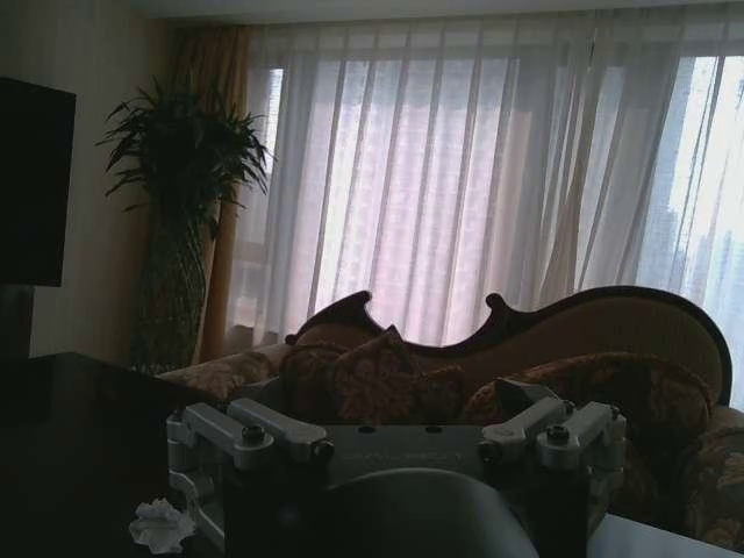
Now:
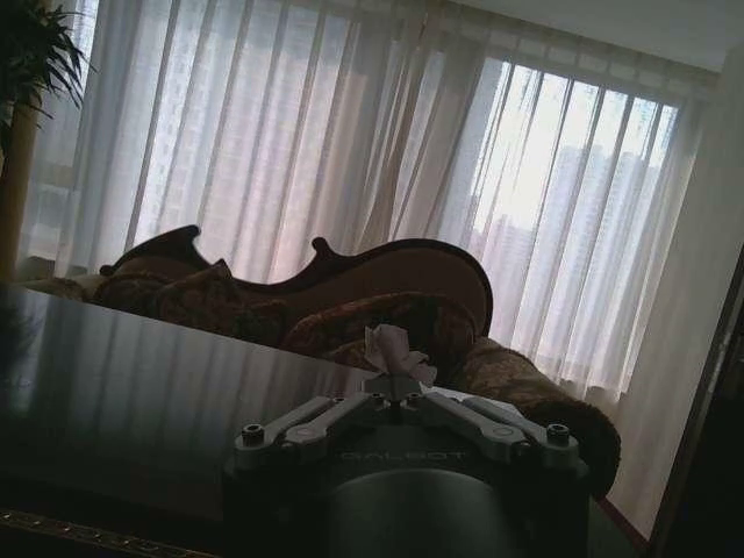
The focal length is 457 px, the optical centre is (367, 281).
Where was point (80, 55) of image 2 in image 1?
[265, 150]
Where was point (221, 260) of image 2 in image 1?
[391, 327]
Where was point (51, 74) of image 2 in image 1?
[244, 171]
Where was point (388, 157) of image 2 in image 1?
[566, 193]
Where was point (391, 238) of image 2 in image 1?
[577, 286]
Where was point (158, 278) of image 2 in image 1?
[334, 347]
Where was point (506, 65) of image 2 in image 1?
[711, 61]
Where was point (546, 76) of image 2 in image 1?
out of view
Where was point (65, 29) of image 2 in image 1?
[253, 131]
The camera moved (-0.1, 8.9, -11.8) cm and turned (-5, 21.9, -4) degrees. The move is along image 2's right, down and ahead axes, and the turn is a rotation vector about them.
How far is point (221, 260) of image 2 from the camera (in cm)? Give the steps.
Match in image 1: (391, 327)
Lens distortion: small
Corrected for the turn = (391, 327) rotated by (5, -21.9, 4) degrees = (209, 283)
Parallax in y = 283 - 260 = 23 px
Pixels from centre = 283 - 281 = 2 px
Depth = (focal length × move down - pixels from centre × move ahead) / parallax = (457 × 8.9 - 2 × (-11.8)) / 23 = (4067.3 - (-23.6)) / 23 = 4090.9 / 23 = 177.9 cm
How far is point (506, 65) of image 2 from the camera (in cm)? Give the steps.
Match in image 1: (711, 61)
Lens distortion: small
Corrected for the turn = (711, 61) rotated by (5, -21.9, 4) degrees = (511, 71)
Parallax in y = 71 - 65 = 6 px, too small to triangulate
Depth by eye ≈ 257.4 cm
